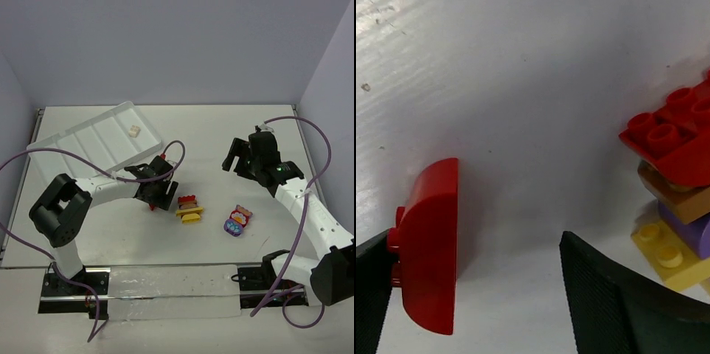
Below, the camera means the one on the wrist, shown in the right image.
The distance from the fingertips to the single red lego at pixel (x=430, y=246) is 0.036 metres.
